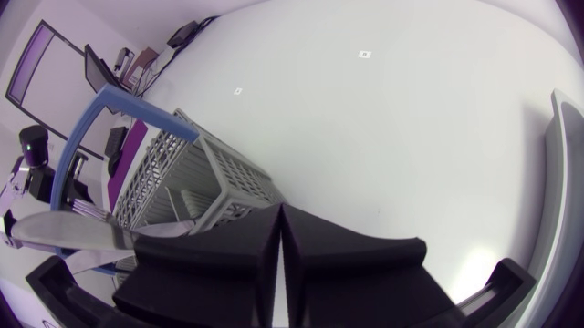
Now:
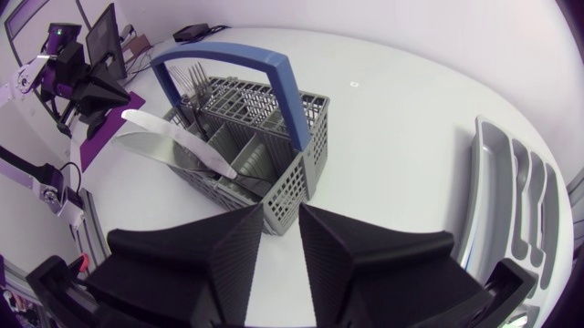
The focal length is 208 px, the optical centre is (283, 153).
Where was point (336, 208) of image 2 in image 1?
hidden
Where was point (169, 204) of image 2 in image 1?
hidden
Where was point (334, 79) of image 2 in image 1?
[335, 53]
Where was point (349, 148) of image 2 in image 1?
[363, 175]
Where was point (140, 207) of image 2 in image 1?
hidden
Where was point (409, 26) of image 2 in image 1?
out of view
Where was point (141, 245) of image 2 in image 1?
on the gripper
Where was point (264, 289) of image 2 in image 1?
out of view
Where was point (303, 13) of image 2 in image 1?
out of view
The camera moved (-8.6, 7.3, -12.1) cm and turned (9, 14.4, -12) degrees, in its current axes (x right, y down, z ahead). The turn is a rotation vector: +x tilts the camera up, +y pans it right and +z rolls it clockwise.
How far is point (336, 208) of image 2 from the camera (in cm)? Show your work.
In image 1: hidden, so can't triangulate
Estimated depth: about 27.2 cm
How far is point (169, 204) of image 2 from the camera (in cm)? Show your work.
In image 1: hidden, so can't triangulate
Estimated depth: about 32.3 cm
